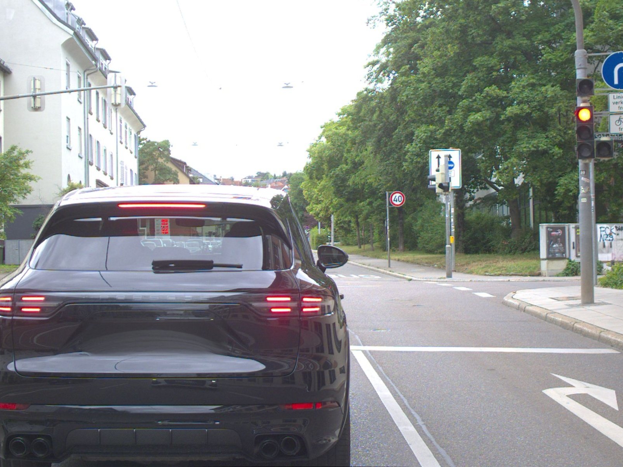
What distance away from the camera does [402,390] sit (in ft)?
38.0

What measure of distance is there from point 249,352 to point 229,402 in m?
0.31

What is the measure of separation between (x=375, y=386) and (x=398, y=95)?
45.6 metres

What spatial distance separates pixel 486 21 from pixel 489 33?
18.7 inches

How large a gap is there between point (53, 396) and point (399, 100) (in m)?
51.0

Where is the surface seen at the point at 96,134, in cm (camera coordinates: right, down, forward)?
(-1253, -572, 7745)

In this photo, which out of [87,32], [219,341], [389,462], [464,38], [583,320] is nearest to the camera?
[219,341]

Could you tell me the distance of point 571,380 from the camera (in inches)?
494

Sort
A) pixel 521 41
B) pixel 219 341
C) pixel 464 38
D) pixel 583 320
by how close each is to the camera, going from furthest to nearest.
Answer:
pixel 464 38 > pixel 521 41 > pixel 583 320 > pixel 219 341

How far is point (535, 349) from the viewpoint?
15545 mm

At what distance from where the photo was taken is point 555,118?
44.2 metres

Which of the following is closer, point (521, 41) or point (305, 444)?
point (305, 444)

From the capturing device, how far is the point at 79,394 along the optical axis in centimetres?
631

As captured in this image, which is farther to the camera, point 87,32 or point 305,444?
point 87,32

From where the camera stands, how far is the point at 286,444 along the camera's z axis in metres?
6.58

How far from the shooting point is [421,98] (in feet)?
156

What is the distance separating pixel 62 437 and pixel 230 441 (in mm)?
814

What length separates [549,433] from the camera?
9.45 metres

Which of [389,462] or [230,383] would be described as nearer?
[230,383]

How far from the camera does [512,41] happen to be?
43.1 m

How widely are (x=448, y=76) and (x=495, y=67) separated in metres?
4.61

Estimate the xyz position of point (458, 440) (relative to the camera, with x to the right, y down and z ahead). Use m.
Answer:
(1.00, 1.39, 9.05)

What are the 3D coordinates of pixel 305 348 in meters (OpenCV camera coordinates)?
(-0.03, 0.56, 6.47)
